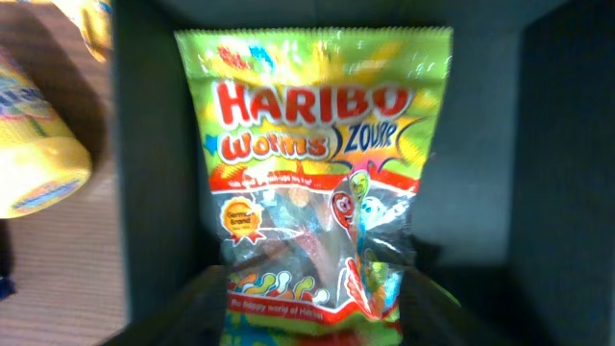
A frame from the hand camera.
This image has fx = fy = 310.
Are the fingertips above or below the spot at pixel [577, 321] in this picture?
above

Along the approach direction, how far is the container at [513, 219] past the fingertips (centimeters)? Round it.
8

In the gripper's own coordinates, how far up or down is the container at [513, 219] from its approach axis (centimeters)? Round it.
down 3

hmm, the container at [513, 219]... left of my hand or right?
right

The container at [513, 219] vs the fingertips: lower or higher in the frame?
higher

